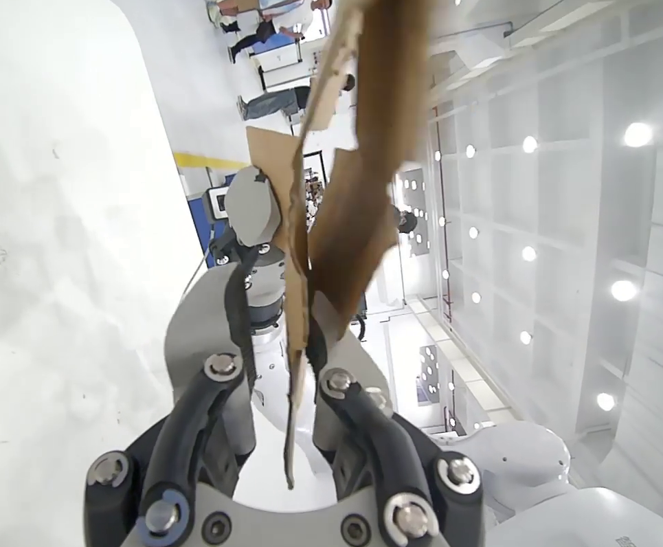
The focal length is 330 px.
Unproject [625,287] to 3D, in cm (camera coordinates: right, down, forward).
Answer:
(377.3, 17.8, 454.6)

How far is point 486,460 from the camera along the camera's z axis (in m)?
0.486

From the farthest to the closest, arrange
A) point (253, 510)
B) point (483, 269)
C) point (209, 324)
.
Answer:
1. point (483, 269)
2. point (209, 324)
3. point (253, 510)

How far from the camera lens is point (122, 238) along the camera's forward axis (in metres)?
0.375

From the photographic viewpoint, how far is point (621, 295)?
4584 millimetres

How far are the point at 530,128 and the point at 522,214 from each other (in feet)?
4.226

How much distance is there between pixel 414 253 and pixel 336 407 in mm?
7726

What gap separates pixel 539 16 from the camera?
4.537 meters

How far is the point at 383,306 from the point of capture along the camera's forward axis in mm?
7489

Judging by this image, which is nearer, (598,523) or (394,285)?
(598,523)

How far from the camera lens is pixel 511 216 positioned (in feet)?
19.665

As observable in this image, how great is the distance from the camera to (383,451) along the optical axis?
0.232ft

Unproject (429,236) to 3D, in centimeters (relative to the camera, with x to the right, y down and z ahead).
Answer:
(209.8, -78.7, 758.2)

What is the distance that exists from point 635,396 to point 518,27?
5501 mm

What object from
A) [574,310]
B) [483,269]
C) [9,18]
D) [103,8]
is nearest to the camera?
[9,18]

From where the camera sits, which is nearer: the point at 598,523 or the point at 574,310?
the point at 598,523

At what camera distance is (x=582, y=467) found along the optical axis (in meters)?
5.435

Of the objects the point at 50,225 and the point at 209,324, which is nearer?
the point at 209,324

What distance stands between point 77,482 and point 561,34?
6.382 metres

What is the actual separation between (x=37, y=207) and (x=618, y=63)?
568.9cm

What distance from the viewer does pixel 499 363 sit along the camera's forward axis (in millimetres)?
6792

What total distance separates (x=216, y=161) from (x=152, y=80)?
3.325 feet

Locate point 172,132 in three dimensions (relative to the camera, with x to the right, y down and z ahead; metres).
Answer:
(-1.112, -0.999, 2.238)
